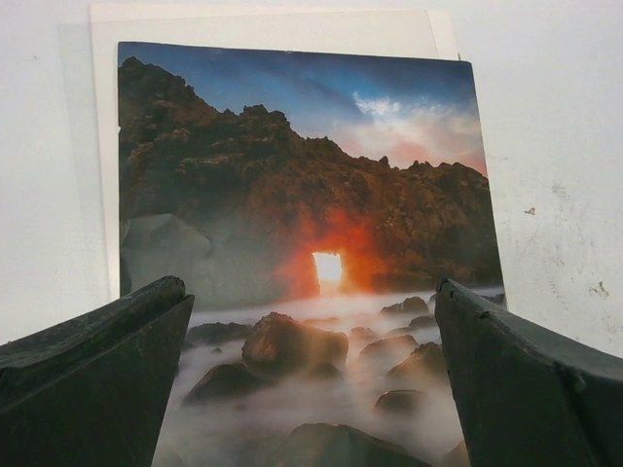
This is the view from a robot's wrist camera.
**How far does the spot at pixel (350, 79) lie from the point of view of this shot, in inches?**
About 14.0 in from the camera.

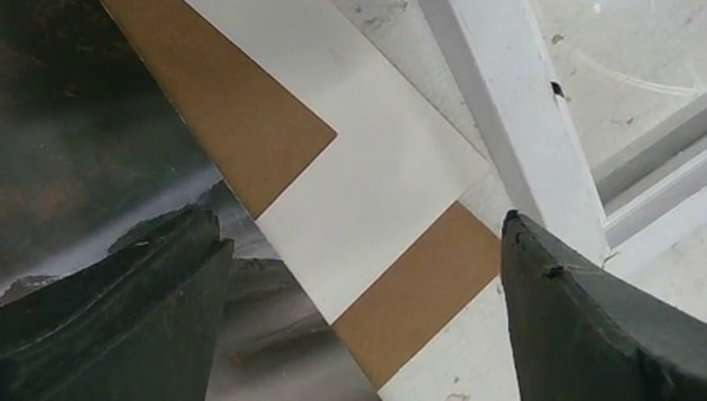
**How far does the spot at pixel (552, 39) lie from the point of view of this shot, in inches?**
About 8.3 in from the camera.

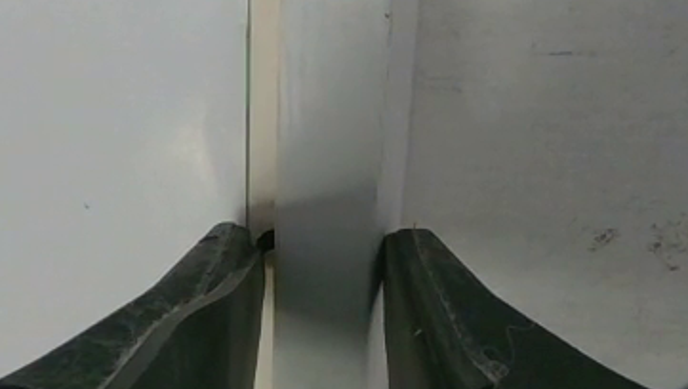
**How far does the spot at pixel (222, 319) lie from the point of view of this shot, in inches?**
About 3.9 in from the camera.

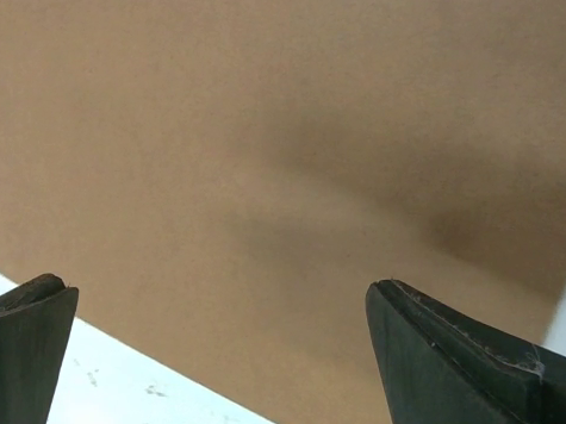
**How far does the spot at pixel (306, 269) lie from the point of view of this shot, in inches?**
About 7.9 in from the camera.

